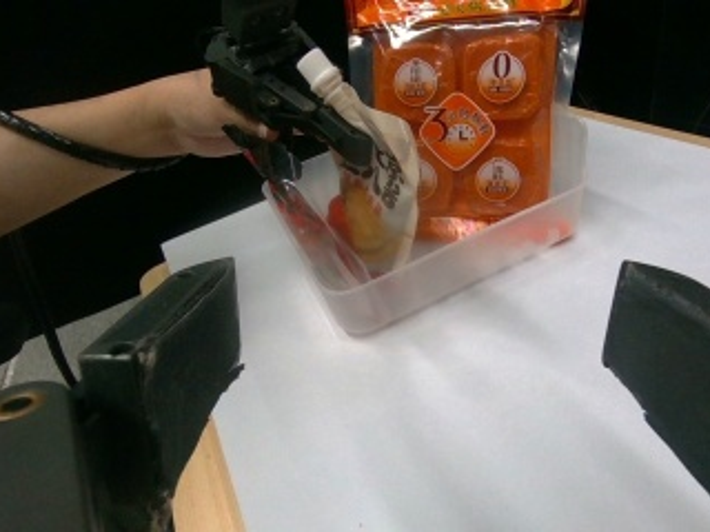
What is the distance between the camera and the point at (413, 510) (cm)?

24.6 cm

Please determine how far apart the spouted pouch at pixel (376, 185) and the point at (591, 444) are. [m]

0.188 m

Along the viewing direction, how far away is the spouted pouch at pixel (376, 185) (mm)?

297 mm

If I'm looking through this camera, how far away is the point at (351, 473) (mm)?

272 mm

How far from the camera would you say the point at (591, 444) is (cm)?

24.7 cm

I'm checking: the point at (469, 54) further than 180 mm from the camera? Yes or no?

yes

